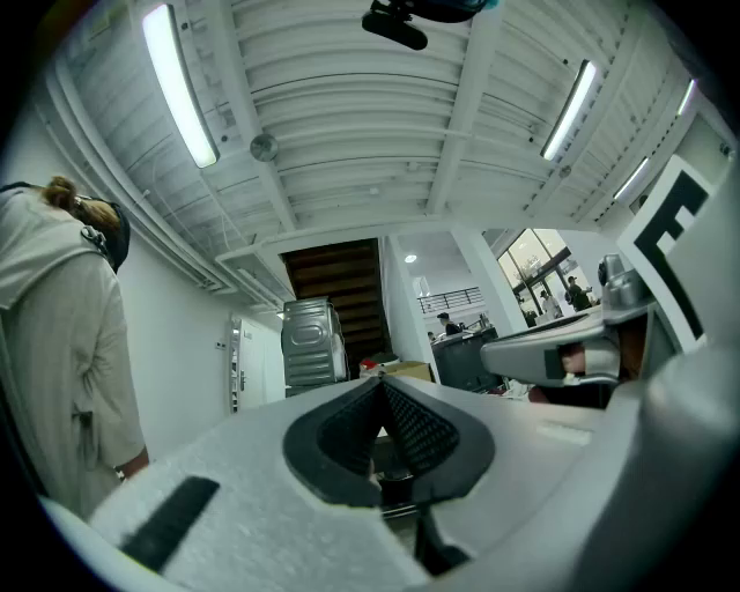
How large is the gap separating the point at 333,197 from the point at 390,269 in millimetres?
1121

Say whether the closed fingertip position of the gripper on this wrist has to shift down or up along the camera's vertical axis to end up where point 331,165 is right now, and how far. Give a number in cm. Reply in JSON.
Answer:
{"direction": "up", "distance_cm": 118.8}

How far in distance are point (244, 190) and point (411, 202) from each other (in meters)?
1.801

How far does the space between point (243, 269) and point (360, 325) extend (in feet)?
6.280

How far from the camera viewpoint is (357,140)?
1186 millimetres

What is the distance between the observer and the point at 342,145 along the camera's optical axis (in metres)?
1.200

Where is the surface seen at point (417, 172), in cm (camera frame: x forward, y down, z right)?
(155.5, -122.3, 43.6)

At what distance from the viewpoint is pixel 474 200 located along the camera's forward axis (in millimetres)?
1952

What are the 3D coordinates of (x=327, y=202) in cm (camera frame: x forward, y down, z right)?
(169.8, -95.0, -50.1)

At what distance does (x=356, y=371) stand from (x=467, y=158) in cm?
341.9

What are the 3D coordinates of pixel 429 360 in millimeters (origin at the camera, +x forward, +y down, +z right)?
(1430, 591, 473)

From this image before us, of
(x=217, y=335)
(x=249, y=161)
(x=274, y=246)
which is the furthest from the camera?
(x=217, y=335)

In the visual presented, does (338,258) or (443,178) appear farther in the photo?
(338,258)

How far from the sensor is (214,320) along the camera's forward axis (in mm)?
2029

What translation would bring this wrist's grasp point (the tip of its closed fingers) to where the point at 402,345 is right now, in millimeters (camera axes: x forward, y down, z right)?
(2102, 636, 355)

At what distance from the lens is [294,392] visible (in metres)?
1.317

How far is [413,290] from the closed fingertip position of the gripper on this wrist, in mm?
1647

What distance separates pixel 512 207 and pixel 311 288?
3263 mm

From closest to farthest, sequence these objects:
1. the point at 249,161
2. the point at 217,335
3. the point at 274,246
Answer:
the point at 249,161 < the point at 274,246 < the point at 217,335

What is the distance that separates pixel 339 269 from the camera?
2299 millimetres

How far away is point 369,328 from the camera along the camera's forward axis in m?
2.995

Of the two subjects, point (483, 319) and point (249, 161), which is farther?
point (483, 319)

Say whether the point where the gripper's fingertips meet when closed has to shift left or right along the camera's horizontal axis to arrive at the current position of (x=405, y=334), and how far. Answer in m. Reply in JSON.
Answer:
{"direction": "right", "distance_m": 0.345}

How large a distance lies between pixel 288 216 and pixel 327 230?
422 millimetres

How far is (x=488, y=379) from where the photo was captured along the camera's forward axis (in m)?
1.408

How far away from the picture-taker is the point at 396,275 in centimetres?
200.0

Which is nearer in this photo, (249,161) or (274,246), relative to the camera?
(249,161)
